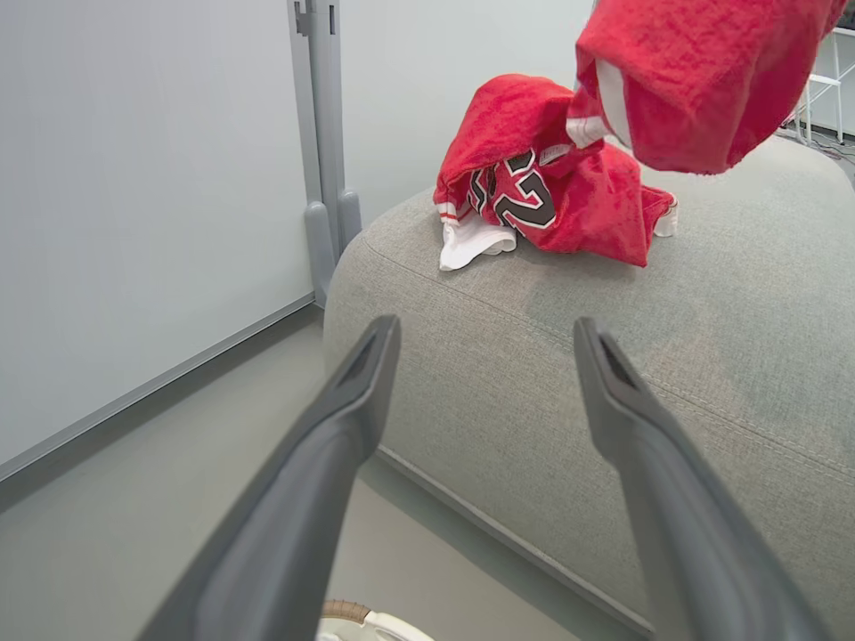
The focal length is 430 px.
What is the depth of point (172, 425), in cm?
57.9
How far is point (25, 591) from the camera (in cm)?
40.1
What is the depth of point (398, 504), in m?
0.535
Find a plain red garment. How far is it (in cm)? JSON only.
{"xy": [547, 188], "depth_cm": 36.0}
